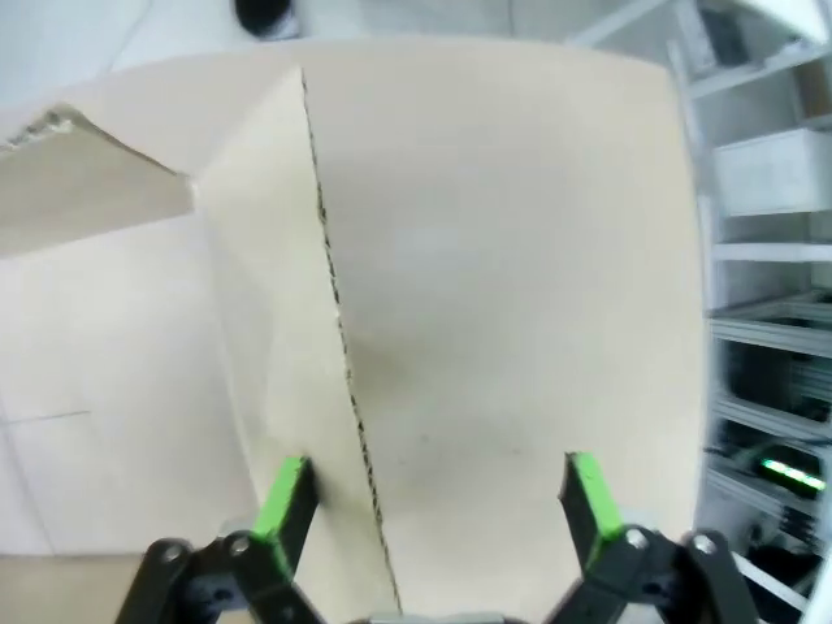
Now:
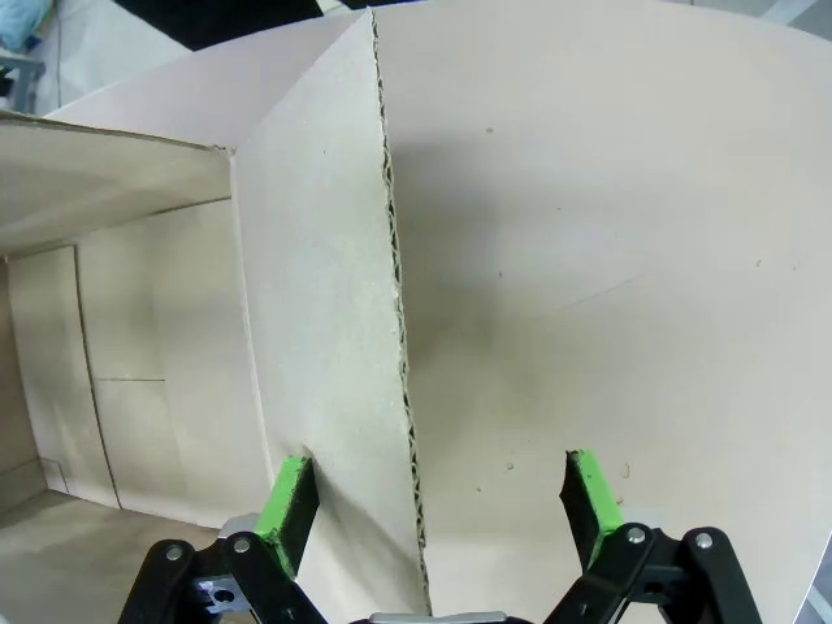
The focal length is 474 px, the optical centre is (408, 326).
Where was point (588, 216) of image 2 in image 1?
[479, 230]
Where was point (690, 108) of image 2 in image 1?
[557, 137]
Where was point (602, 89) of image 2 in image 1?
[486, 124]
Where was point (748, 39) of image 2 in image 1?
[604, 76]
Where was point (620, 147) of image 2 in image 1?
[502, 172]
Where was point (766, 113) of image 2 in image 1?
[617, 137]
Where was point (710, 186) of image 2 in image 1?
[574, 199]
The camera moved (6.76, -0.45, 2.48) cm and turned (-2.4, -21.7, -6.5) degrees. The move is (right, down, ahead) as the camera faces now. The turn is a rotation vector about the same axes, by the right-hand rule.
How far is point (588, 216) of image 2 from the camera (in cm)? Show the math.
Same point in image 1: (479, 230)
Lens distortion: too large to triangulate
Depth by eye ~ 24.2 cm
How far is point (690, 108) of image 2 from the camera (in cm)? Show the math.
Same point in image 1: (557, 137)
Lens distortion: too large to triangulate
Depth by eye ~ 21.6 cm
